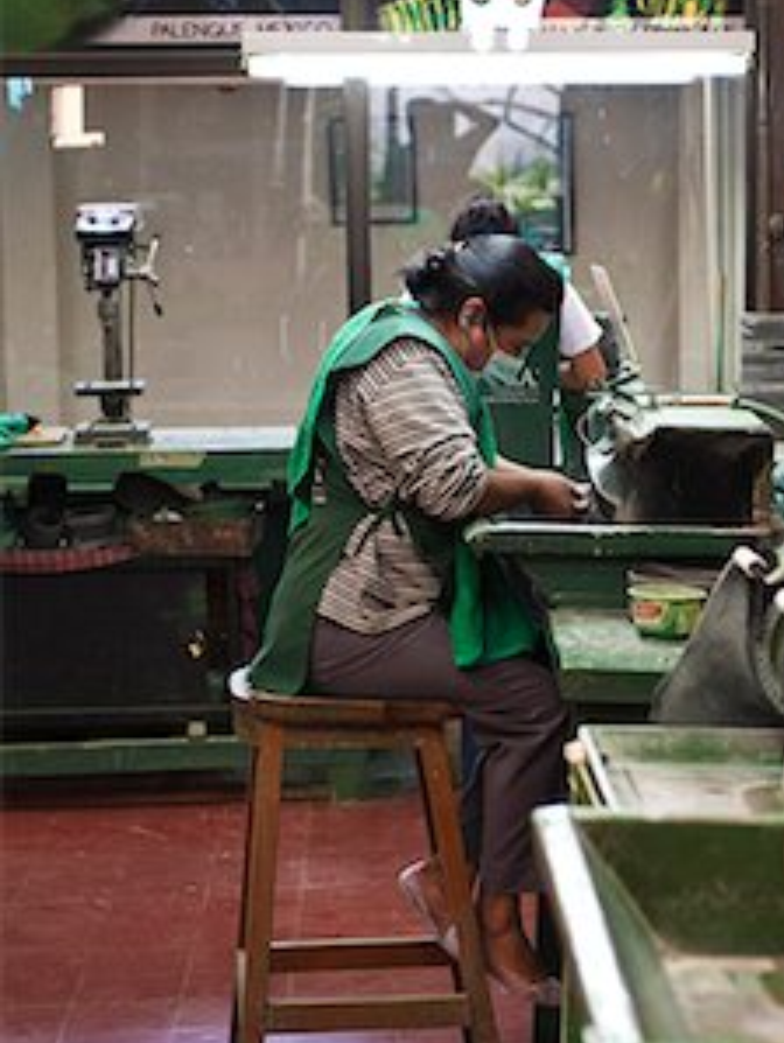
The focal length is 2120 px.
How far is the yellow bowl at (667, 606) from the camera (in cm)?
315.6
